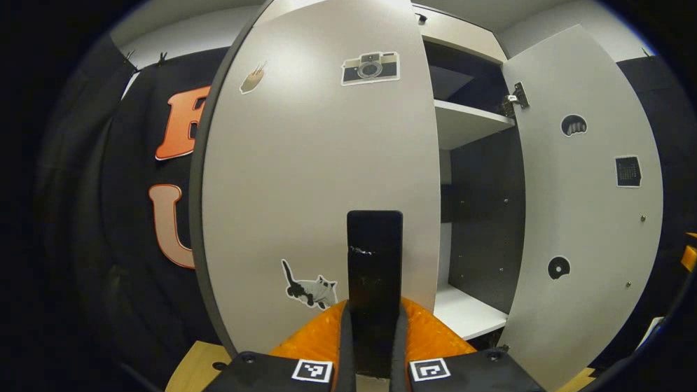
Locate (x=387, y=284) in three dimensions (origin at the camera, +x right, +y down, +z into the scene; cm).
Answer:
(2.0, 5.5, 11.2)

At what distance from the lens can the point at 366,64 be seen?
18.2cm

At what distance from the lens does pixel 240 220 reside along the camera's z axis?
0.183m

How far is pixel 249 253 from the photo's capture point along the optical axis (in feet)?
0.597

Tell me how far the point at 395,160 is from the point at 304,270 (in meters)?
0.127

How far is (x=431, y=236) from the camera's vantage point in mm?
161

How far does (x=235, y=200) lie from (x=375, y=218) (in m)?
0.134

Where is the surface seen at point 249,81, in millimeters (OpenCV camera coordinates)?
(-110, -139, 196)

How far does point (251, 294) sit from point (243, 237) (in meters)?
0.063

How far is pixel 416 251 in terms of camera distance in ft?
0.522

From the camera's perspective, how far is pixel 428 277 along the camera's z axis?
0.158 meters

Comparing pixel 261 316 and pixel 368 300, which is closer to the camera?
pixel 368 300

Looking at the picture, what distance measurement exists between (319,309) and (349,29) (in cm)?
32.6

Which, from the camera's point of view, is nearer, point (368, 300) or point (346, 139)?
point (368, 300)

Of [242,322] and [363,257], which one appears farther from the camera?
[242,322]

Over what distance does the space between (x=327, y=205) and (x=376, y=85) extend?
128mm

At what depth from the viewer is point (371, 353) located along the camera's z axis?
103 millimetres

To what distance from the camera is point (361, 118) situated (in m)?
0.178

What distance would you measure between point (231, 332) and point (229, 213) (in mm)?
152

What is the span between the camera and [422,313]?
0.107m

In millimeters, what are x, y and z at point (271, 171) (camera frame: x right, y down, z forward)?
(-66, -23, 183)
